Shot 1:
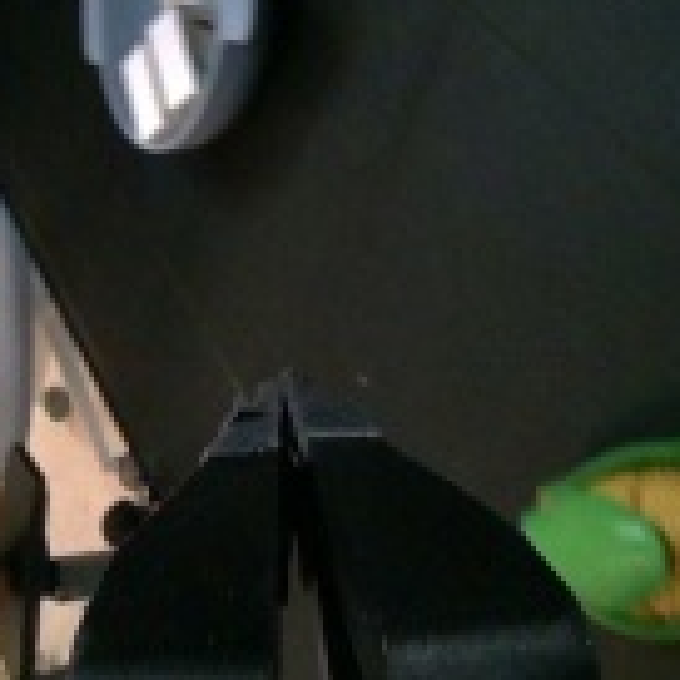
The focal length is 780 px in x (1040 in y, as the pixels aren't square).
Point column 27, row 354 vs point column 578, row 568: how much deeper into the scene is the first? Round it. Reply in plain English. Relative to point column 578, row 568, point column 27, row 354 is further back by 112 cm.
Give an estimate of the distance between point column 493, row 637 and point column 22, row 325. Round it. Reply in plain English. The 3D distance between point column 493, row 637 and point column 22, row 325 comes to 141 cm.
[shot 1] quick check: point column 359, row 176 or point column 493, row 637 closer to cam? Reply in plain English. Weighing point column 359, row 176 against point column 493, row 637 for camera distance, the nearer is point column 493, row 637.
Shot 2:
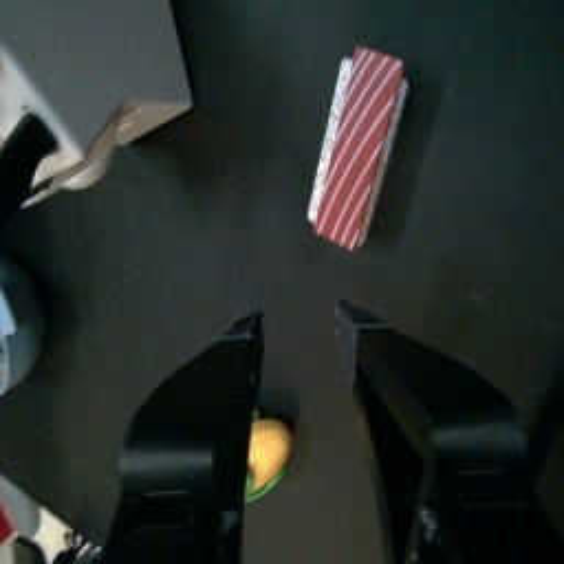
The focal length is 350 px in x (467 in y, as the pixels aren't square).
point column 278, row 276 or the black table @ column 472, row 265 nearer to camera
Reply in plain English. Of point column 278, row 276 and the black table @ column 472, row 265, nearest the camera position is the black table @ column 472, row 265.
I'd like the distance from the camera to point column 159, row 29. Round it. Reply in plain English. The estimated depth of point column 159, row 29 from the camera is 22 cm.
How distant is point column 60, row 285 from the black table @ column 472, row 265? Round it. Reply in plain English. Measured point to point, the black table @ column 472, row 265 and point column 60, row 285 are 38 cm apart.
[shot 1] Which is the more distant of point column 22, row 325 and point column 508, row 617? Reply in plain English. Between point column 22, row 325 and point column 508, row 617, the more distant from the lens is point column 22, row 325.
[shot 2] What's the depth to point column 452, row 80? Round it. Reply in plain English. The z-distance from the camera to point column 452, row 80 is 18 cm.
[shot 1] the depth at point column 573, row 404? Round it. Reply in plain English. Looking through the camera, point column 573, row 404 is about 33 cm away.
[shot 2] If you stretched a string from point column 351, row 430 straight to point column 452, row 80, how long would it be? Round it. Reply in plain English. The distance from point column 351, row 430 to point column 452, row 80 is 18 cm.
